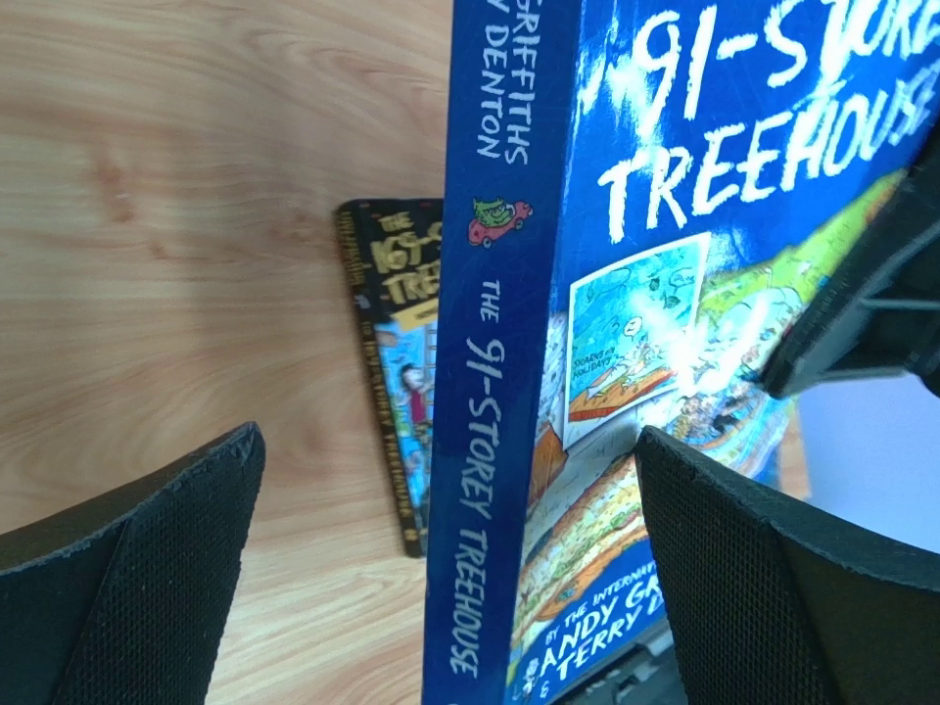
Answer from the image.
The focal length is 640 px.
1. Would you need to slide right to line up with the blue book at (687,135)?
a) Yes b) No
a) Yes
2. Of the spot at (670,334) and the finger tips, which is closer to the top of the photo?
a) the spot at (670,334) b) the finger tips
a) the spot at (670,334)
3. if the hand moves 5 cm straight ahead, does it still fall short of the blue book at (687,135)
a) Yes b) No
b) No
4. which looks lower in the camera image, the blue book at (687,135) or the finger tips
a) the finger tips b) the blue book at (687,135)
a) the finger tips
